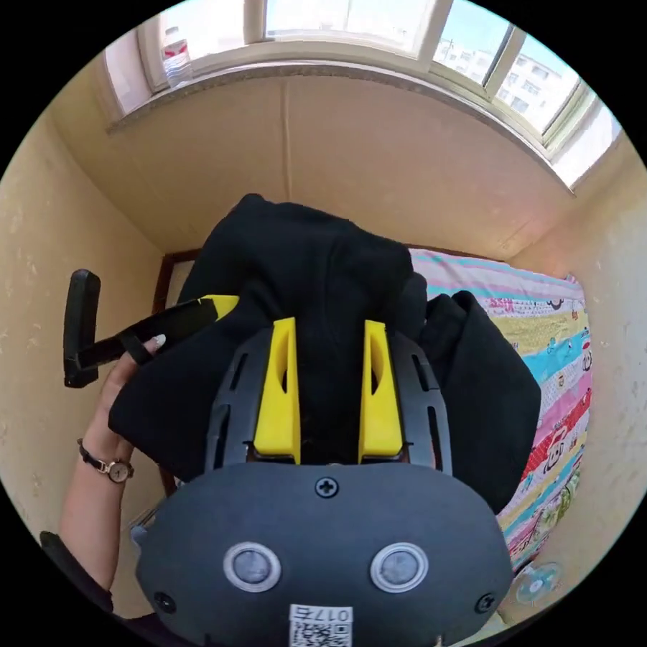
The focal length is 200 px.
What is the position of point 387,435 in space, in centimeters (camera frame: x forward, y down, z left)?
(6.1, 3.9, -2.2)

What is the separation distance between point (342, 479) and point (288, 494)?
0.01 metres

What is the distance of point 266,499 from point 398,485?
35 mm

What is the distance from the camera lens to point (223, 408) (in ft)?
0.23

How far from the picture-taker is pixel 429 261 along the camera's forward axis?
1.520ft

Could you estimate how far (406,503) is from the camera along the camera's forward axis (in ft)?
0.12

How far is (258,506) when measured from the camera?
0.04 metres

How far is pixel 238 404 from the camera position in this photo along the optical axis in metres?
0.07

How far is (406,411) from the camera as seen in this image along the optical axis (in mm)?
67

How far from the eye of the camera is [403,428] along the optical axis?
63 mm

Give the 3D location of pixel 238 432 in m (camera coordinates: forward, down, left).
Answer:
(0.061, 0.038, 0.031)

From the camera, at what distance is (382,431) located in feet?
0.20

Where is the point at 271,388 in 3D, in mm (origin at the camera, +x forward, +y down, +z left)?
(78, 26, 21)

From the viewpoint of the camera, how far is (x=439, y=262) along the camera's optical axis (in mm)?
462

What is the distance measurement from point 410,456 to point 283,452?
42 millimetres
